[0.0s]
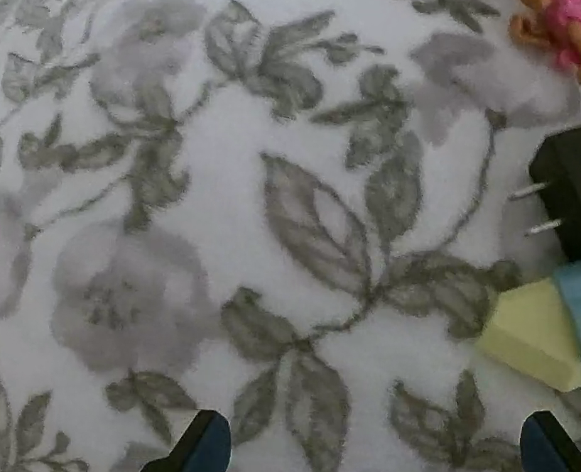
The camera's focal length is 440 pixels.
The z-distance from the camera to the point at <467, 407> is 4.7 inches.
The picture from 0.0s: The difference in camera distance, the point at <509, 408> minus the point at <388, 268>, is -1.0 inches.
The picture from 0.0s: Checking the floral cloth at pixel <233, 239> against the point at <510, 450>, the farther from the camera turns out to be the floral cloth at pixel <233, 239>.
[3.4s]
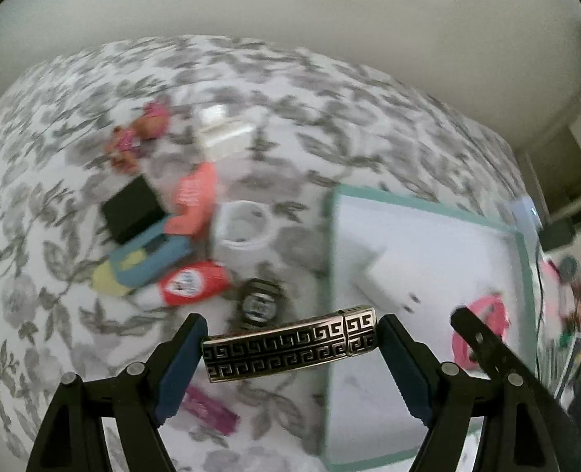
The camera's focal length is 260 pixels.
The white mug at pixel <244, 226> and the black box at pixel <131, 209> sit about 3.8 inches from each other.
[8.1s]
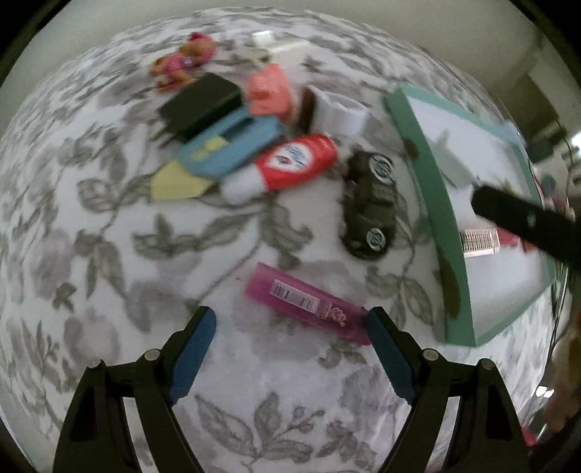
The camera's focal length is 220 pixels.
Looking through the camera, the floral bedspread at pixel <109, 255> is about 4.4 inches away.
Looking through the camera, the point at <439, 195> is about 5.2 inches away.
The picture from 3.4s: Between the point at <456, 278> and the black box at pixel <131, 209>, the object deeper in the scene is the point at <456, 278>.
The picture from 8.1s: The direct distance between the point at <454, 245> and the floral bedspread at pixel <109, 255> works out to 9.1 inches.
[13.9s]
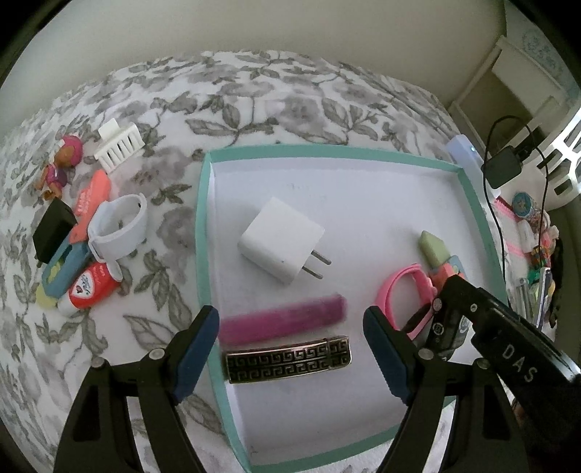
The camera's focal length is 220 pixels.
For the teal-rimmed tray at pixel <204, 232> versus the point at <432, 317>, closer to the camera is the teal-rimmed tray at pixel <204, 232>.
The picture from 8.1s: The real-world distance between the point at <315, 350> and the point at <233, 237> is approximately 3.1 inches.
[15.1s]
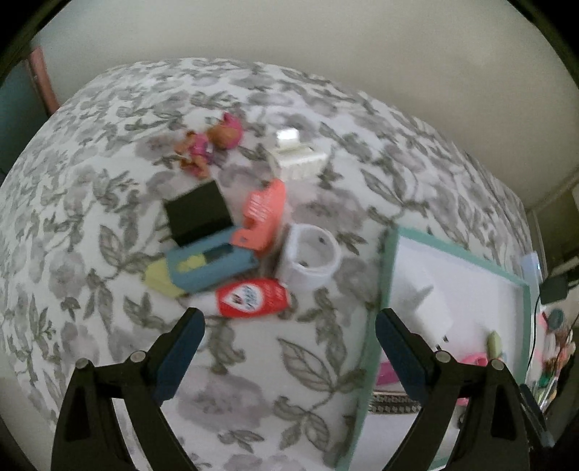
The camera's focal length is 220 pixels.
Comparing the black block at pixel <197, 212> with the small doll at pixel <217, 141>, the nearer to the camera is the black block.
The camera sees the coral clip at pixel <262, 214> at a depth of 7.0 inches.
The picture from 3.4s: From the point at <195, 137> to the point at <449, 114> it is 17.1 inches.
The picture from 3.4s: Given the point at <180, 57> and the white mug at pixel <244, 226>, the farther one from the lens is the point at <180, 57>.
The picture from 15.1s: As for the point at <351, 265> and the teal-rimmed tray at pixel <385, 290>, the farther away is the point at <351, 265>.
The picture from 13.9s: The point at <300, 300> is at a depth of 6.1 inches.
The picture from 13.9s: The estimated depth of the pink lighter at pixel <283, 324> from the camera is 5.5 inches.
